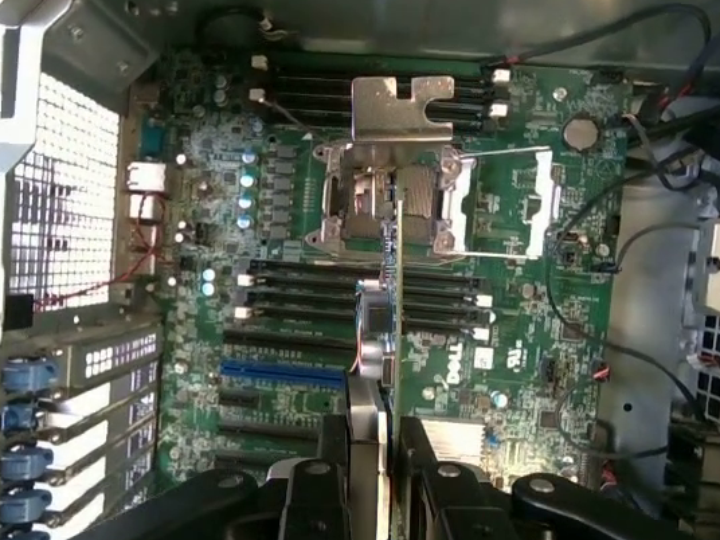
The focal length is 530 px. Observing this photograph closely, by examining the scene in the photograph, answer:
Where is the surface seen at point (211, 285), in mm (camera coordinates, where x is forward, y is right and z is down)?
(336, -96, 10)

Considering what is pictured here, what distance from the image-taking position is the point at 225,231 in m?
0.343

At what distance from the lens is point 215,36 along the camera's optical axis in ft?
1.068

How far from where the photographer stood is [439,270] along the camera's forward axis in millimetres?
338

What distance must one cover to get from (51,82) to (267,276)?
15.8 centimetres

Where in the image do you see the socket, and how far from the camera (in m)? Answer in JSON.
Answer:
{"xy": [414, 195], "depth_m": 0.336}

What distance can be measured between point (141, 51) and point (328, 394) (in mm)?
228

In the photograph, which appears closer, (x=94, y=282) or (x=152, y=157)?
(x=94, y=282)

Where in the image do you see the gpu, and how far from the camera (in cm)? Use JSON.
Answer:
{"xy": [379, 349], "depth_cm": 15.4}

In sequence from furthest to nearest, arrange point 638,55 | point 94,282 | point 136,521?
point 638,55
point 94,282
point 136,521

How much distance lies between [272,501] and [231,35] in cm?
29.7

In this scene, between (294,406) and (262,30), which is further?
(294,406)

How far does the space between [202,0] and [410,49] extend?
4.93 inches

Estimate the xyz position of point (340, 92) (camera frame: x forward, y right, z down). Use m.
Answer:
(0.338, -0.013, -0.112)

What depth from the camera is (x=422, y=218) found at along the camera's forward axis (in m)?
0.336

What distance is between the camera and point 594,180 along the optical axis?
1.096 ft

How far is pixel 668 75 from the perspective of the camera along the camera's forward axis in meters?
0.329

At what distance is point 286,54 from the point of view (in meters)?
0.338

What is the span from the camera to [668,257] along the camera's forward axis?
1.136ft
